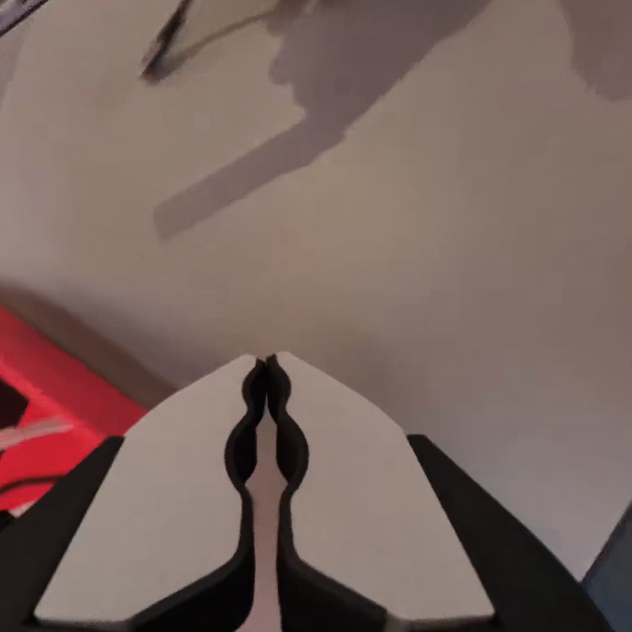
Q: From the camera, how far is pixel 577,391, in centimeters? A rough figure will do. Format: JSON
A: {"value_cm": 23}
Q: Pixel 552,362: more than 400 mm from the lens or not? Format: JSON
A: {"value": false}
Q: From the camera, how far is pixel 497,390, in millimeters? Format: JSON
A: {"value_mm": 239}
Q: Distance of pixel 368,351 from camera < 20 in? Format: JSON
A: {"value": true}
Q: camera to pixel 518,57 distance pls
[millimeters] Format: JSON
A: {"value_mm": 271}
